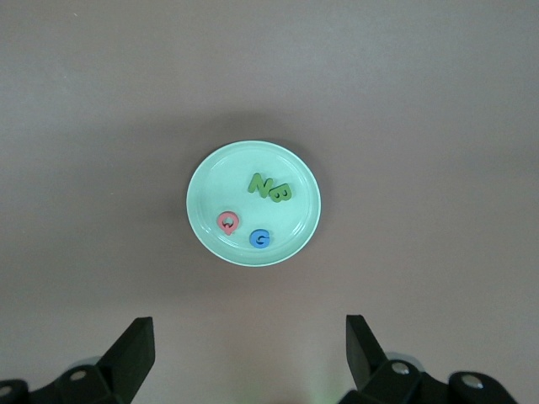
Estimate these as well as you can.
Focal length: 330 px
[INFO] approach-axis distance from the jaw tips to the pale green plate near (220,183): 337 mm
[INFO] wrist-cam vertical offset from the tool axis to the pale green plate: 52 mm up
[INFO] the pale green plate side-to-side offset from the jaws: 63 mm left
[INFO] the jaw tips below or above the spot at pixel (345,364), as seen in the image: above
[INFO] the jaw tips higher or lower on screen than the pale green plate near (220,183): lower
